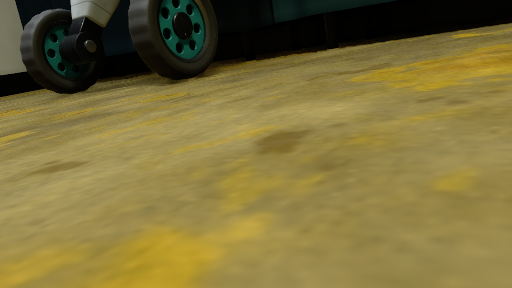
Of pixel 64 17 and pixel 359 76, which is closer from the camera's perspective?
pixel 359 76

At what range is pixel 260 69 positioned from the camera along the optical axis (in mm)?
810

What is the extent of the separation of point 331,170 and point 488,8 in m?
1.323

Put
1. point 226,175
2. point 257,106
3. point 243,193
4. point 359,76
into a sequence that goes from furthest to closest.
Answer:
1. point 359,76
2. point 257,106
3. point 226,175
4. point 243,193

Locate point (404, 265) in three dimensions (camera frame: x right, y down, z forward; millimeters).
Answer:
(31, 25, 91)

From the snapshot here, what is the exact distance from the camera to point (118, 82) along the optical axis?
137.9cm

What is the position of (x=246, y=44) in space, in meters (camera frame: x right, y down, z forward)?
(-0.028, -0.289, 1.286)

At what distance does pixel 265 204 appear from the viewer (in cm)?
13.8

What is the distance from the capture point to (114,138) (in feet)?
1.036

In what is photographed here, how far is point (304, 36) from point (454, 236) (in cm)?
155.7

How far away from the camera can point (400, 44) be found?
83.4 centimetres

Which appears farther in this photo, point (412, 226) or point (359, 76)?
point (359, 76)

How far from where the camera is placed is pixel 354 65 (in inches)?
22.18

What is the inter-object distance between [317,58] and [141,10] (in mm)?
336

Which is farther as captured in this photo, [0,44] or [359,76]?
[0,44]

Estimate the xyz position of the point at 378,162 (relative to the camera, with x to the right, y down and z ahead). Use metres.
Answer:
(0.044, 0.007, 0.160)

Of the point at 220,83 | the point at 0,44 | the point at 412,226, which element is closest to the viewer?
the point at 412,226

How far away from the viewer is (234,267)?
10.2cm

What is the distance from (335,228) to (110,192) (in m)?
0.105

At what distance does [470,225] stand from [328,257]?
0.113 ft

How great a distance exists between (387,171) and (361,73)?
0.327 metres

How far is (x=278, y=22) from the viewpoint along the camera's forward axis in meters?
1.189

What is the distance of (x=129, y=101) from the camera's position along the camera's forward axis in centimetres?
60.7
